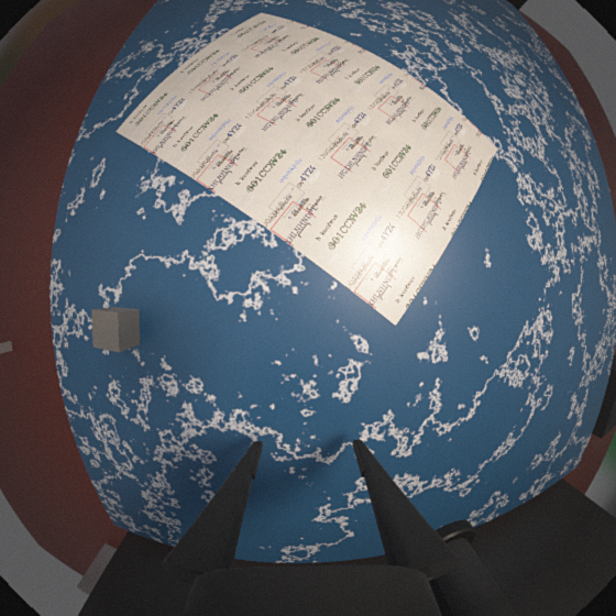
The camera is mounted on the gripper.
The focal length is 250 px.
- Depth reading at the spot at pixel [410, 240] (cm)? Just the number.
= 16.7
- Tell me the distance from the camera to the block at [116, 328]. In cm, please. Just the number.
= 13.4
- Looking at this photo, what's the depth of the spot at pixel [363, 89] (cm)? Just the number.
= 15.5
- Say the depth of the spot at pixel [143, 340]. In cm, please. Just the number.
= 16.2
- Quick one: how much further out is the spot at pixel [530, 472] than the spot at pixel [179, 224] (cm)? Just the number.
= 4.3
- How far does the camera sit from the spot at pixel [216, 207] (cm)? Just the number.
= 15.8
